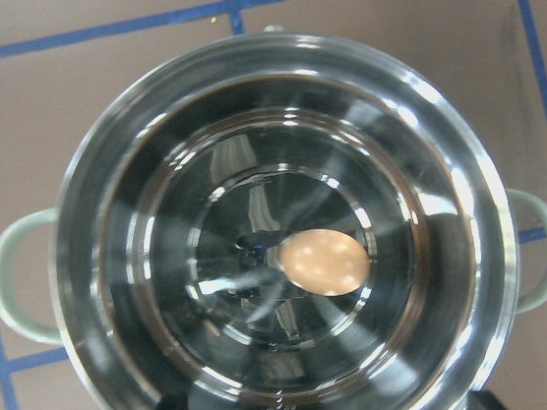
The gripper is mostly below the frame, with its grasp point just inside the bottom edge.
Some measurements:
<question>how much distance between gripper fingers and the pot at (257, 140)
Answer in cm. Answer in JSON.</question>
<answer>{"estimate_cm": 18.7}</answer>
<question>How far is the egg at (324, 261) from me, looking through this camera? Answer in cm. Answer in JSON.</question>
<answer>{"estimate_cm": 27.4}</answer>
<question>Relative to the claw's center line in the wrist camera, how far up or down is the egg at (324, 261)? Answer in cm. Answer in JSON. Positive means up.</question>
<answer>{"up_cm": 3.1}</answer>
